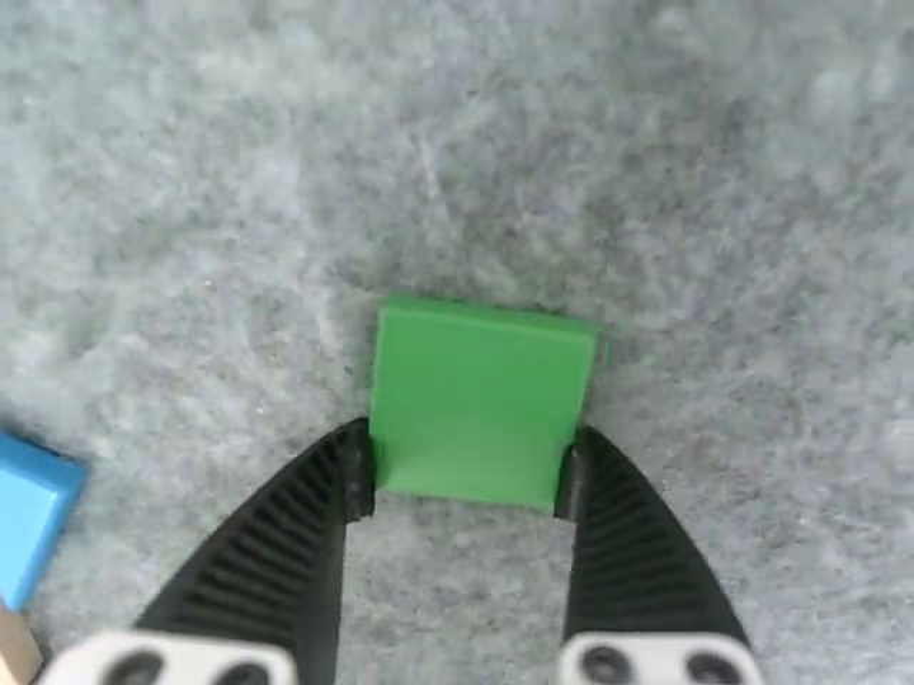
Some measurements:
| required jaw opening for the green square | 37 millimeters |
